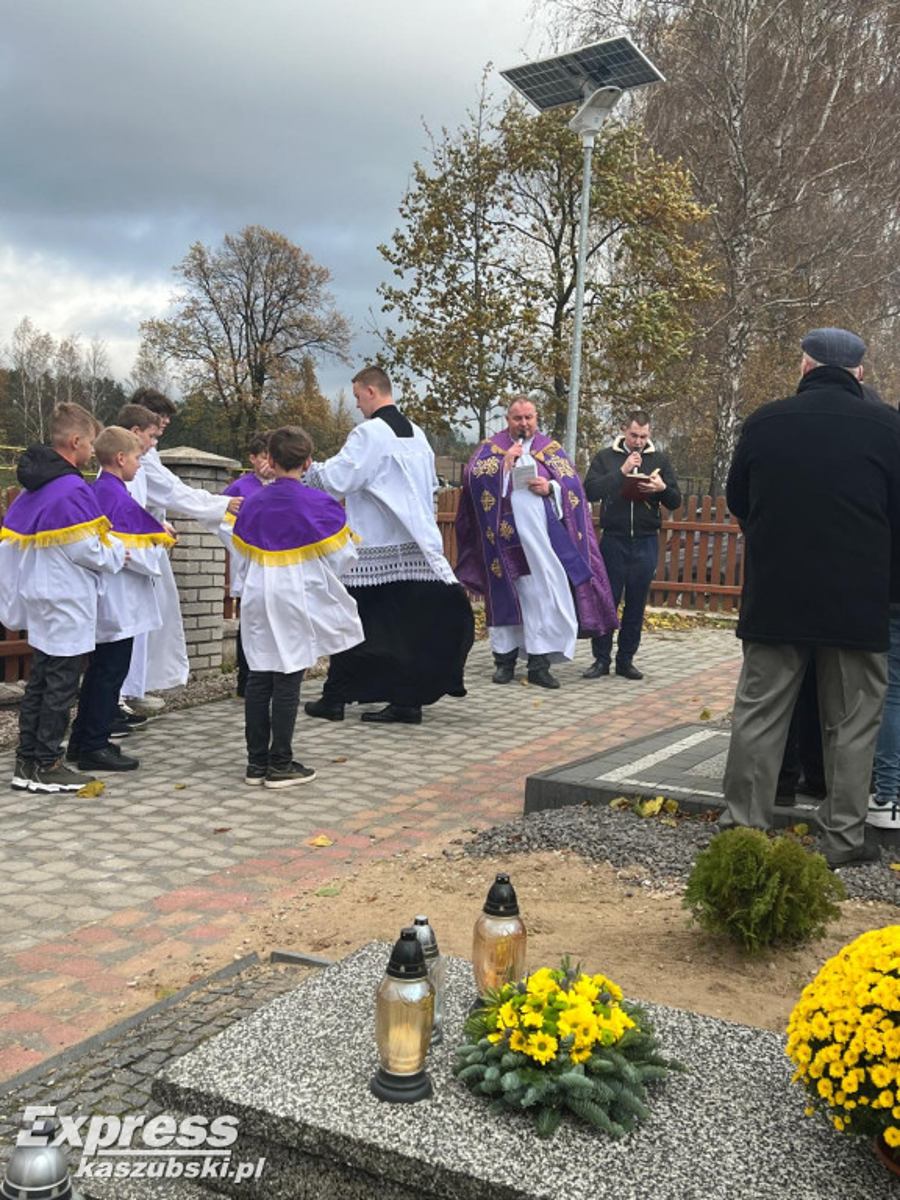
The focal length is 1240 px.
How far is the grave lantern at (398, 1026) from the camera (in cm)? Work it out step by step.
Opposite edges: (405, 927), (400, 1103)
Real size ≈ 39.7 cm
Size in the image = √((405 - 400)² + (1103 - 927)²) = 176 px
Depth = focal length × real size / size in the image = 1240 × 39.7 / 176 = 279.7 cm
